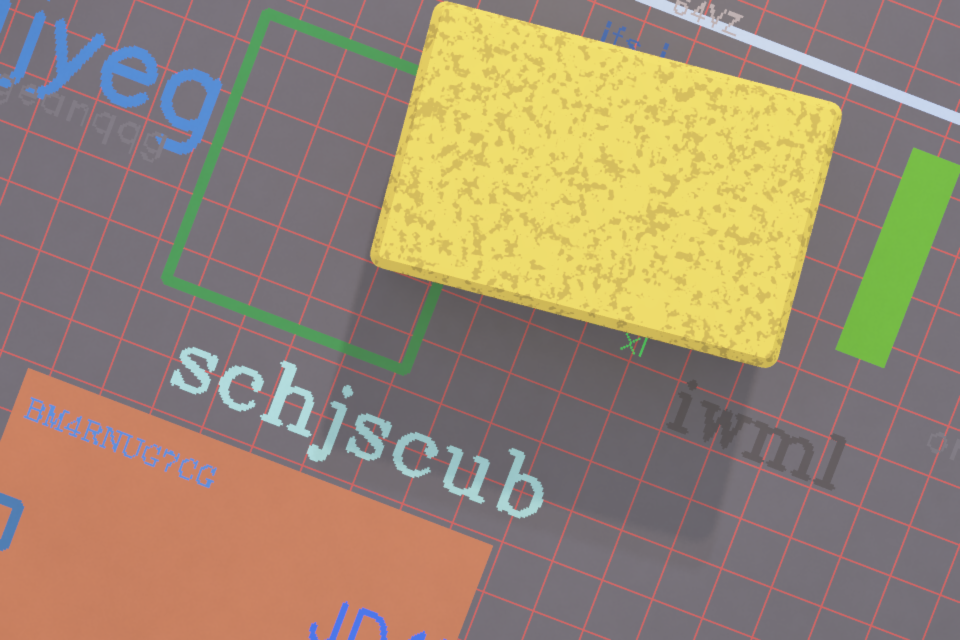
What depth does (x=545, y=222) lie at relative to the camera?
0.31m

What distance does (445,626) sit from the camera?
342mm

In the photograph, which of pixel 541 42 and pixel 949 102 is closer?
pixel 541 42

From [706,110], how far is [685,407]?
0.07m

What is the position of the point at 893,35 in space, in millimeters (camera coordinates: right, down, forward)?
(93, -64, 340)

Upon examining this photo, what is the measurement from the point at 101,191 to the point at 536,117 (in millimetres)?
103

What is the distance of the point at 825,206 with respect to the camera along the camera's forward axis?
13.40 inches

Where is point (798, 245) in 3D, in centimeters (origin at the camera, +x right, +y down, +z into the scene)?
(6.5, -1.5, 30.7)

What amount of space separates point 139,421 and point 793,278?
148 millimetres

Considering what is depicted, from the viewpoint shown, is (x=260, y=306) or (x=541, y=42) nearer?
(x=541, y=42)

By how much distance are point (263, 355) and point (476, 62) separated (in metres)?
0.09

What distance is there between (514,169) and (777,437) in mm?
90

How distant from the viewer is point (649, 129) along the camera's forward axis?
306 mm

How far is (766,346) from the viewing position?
0.31 metres

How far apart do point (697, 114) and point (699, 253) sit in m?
0.03

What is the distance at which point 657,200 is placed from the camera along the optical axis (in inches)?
12.07

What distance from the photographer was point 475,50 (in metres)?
0.31

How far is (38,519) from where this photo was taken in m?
0.34

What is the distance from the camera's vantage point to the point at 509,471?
1.119ft

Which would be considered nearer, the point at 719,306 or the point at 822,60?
the point at 719,306

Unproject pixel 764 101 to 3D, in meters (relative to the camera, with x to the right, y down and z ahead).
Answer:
(0.058, -0.044, 0.306)
